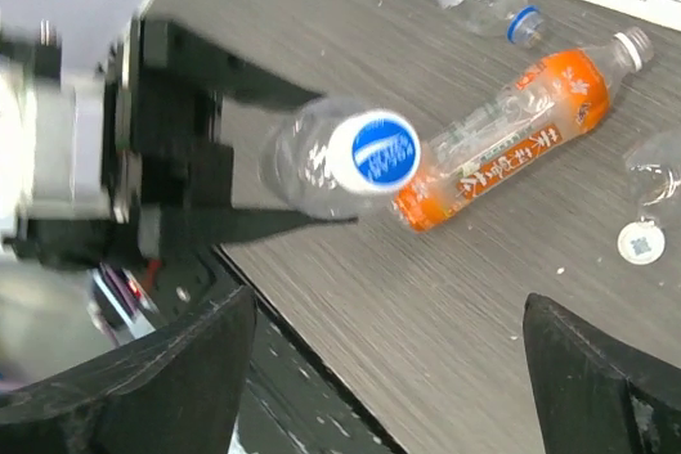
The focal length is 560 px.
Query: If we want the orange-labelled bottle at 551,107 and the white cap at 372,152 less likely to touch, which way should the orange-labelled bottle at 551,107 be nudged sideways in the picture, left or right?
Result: Right
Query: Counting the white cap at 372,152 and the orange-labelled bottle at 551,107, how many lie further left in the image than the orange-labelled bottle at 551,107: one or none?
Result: One
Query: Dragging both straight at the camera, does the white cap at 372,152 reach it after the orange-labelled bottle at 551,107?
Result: No
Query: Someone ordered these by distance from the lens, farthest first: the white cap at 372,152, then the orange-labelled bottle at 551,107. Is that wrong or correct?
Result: Wrong
